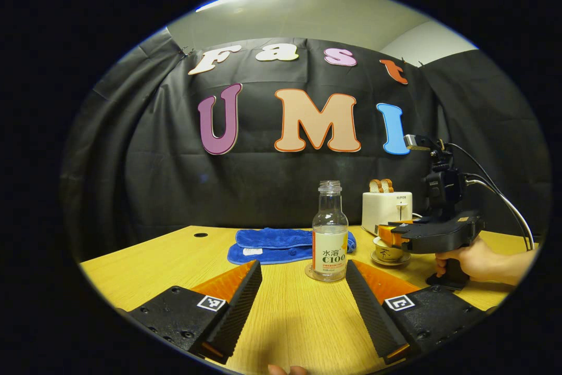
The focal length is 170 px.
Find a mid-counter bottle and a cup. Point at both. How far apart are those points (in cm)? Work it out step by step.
Mid-counter bottle: pixel (330, 233), depth ≈ 26.9 cm
Cup: pixel (387, 252), depth ≈ 28.8 cm
Difference in the image plane ≈ 14.4 cm
Depth difference = 28.8 - 26.9 = 1.9 cm
Distance = √(difference in the image plane² + depth difference²) = √(14.4² + 1.9²) = 14.5 cm
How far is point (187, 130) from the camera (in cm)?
61.7
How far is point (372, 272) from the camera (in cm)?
11.0
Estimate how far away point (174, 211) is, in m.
0.625
